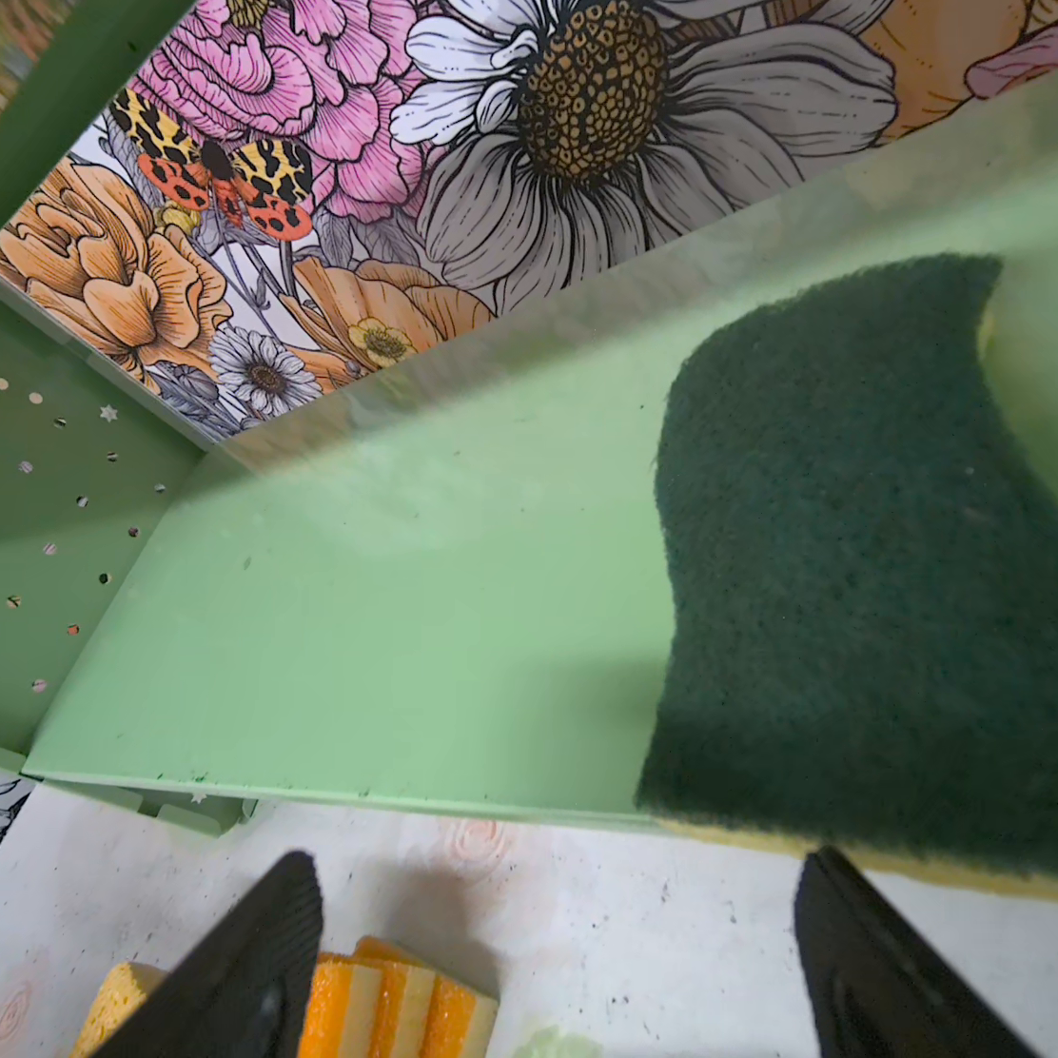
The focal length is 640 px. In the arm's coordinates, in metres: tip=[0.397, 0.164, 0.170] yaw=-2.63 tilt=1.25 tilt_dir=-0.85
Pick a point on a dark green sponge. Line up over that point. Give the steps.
Dark green sponge: pixel (895, 707)
Where the gripper would land: (659, 933)
Gap right in the picture ≈ 0.052 m
Gap up in the picture ≈ 0.017 m
Picture right, in the arm's axes = (cos(yaw), sin(yaw)) = (cos(-2.63), sin(-2.63)) = (-0.872, -0.490)
Picture up, in the arm's axes = (-sin(yaw), cos(yaw)) = (0.490, -0.872)
Move = gap right × picture right + gap up × picture up = 0.052 × (-0.872, -0.490) + 0.017 × (0.490, -0.872) = (-0.037, -0.040) m
Target = tip + move = (0.397, 0.164) + (-0.037, -0.040) = (0.360, 0.124) m
Length of the move = √((-0.037)² + (-0.040)²) = 0.054 m
Already lined up (within 0.02 m)? 0.054 ≥ 0.02, so no
